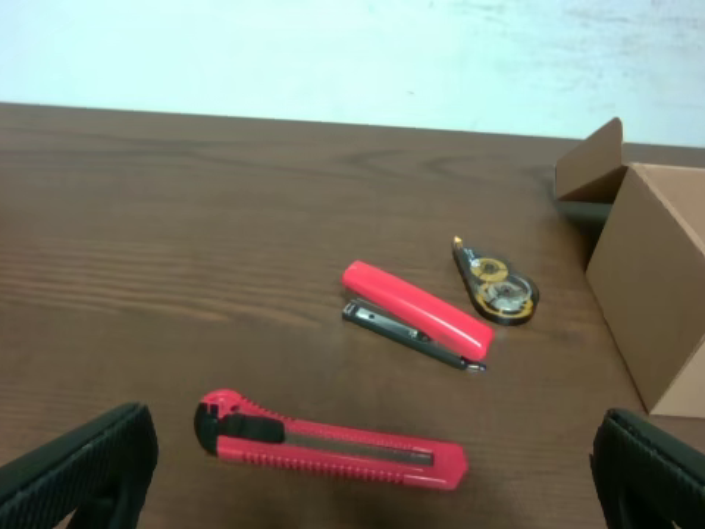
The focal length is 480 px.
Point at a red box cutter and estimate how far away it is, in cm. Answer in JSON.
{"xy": [246, 434], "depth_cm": 24.7}
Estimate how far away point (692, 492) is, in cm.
6.8
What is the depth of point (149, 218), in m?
0.416
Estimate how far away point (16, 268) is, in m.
0.355
